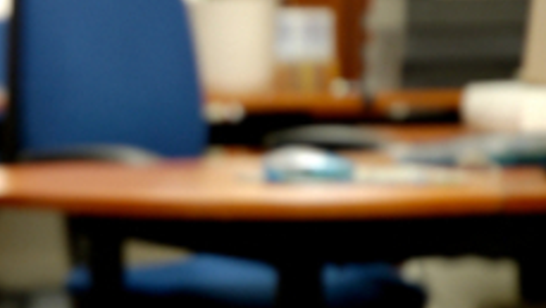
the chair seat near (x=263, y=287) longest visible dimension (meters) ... 0.50
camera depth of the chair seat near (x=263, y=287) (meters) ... 3.38
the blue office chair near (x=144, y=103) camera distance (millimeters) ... 3849
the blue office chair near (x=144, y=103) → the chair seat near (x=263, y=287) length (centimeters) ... 57
